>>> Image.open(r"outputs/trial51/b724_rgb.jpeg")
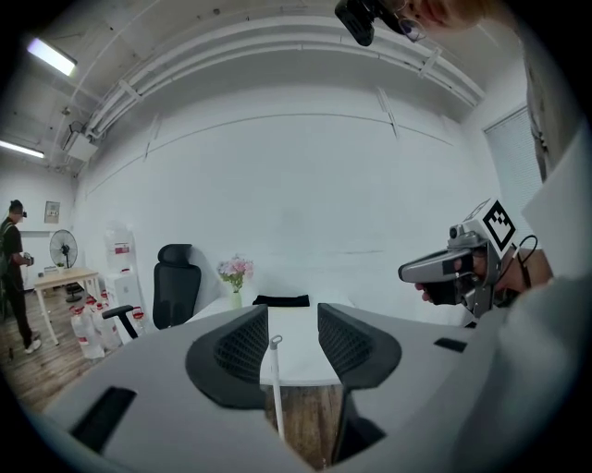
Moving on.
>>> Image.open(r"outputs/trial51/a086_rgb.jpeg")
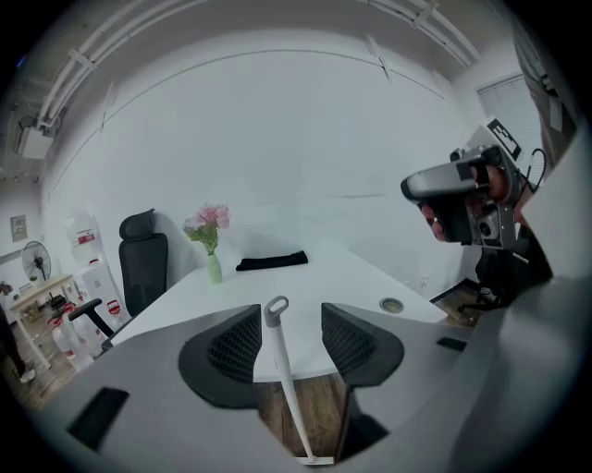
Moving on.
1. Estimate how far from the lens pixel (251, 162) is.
Approx. 0.670 m.
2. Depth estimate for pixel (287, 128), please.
Approx. 0.646 m.
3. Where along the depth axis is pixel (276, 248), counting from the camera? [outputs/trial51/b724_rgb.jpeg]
Approx. 0.928 m.
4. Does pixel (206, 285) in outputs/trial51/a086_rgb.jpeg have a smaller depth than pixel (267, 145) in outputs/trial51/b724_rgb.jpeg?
Yes.
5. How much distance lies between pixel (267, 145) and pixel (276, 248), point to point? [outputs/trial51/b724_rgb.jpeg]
Approx. 0.769 m.
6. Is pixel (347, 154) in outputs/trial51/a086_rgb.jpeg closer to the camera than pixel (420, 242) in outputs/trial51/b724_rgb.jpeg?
Yes.
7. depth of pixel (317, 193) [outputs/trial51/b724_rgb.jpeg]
Approx. 0.918 m.
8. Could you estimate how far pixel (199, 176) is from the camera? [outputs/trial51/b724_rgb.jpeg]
Approx. 0.955 m.
